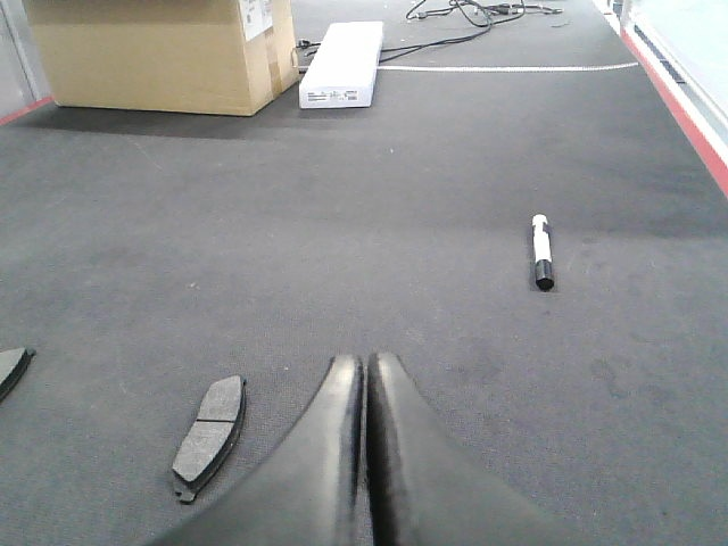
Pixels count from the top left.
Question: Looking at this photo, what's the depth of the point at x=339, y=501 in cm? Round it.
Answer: 7

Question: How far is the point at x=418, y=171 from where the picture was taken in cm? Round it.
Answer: 84

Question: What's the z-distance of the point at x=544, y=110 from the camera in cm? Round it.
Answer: 102

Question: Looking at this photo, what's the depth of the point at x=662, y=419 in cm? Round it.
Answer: 44

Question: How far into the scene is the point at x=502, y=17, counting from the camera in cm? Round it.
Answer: 172

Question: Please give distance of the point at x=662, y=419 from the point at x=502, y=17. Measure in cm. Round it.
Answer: 155

